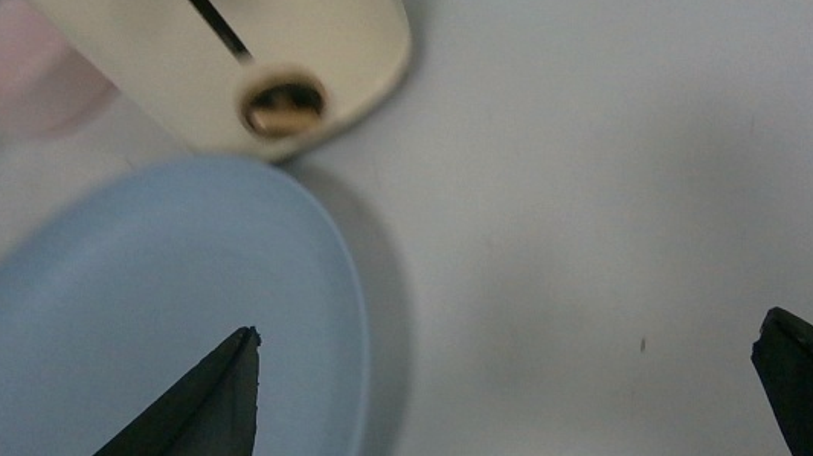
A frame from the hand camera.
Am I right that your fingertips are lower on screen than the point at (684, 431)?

No.

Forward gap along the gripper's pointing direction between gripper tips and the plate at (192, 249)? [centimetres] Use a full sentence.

The approach-axis offset between the TCP and the plate at (192, 249) is 17.3 centimetres.

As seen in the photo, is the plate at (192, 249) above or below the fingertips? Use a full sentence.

The plate at (192, 249) appears above the fingertips in the photo.

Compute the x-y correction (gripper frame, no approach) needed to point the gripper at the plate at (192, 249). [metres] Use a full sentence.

Aligning the claw with the plate at (192, 249) in the gripper's own frame takes 0.129 metres left and 0.106 metres down.

